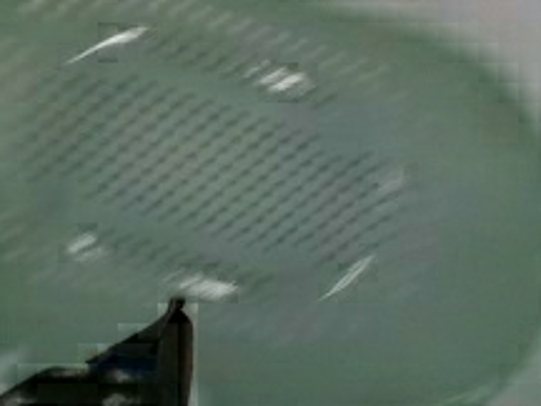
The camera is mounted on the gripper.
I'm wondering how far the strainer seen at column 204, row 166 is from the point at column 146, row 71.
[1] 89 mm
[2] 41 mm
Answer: [2]
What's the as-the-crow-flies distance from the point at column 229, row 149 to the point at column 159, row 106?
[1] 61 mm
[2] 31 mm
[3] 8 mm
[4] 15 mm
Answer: [2]
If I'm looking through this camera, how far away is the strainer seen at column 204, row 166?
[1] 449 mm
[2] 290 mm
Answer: [2]
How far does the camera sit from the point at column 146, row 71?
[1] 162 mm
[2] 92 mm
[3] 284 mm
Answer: [3]
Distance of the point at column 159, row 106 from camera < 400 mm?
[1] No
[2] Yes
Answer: [2]
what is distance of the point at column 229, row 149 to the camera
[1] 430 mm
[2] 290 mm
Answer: [2]
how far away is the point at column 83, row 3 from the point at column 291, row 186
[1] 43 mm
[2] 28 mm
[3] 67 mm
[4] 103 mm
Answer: [4]
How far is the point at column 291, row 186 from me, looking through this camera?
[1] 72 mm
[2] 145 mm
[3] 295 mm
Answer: [3]
